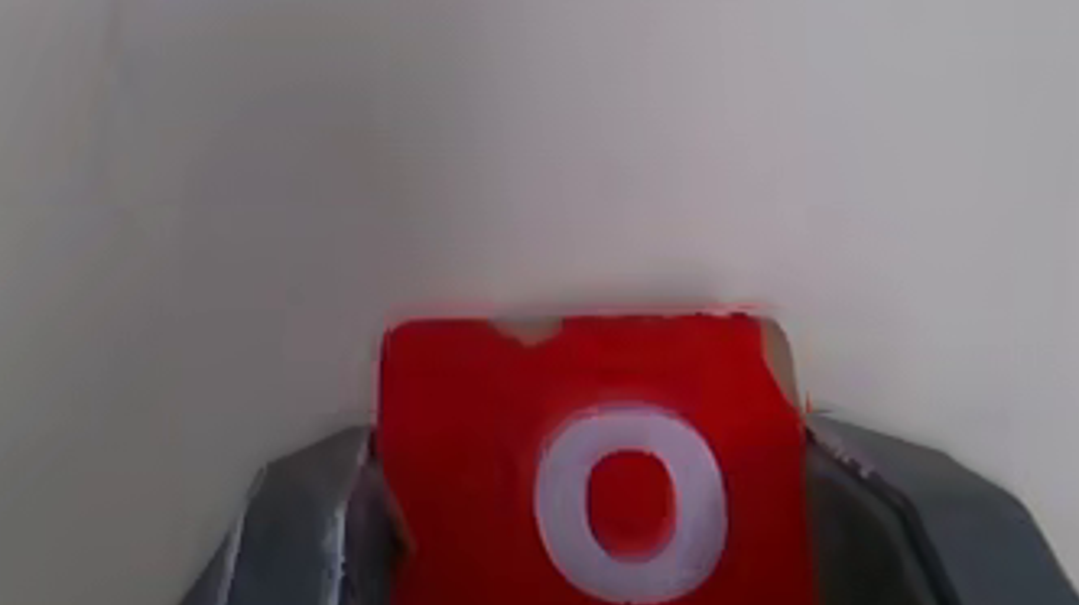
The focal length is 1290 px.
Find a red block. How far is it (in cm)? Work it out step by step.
Position in the image: (596, 473)
Endpoints: (406, 530), (805, 522)
Size in pixels = √((805 - 406)² + (530 - 522)²) = 399 px
Real size ≈ 2.8 cm
Depth = focal length × real size / size in pixels = 1290 × 2.8 / 399 = 9.1 cm
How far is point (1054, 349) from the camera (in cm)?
10.9
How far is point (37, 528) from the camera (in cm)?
9.9
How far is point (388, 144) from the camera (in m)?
0.112
